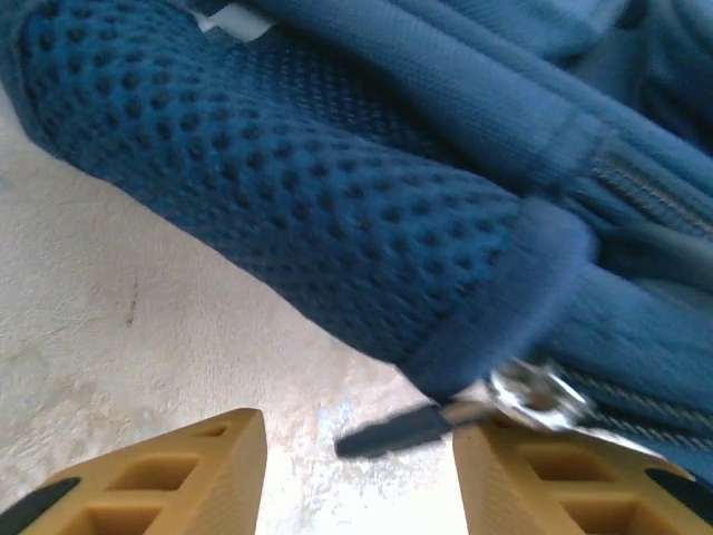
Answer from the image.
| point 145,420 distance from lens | 127 mm |
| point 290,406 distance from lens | 152 mm |
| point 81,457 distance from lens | 117 mm |
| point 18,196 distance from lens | 121 mm |
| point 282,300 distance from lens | 157 mm |
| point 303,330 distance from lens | 160 mm |
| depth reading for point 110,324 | 127 mm |
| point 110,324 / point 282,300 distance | 55 mm |
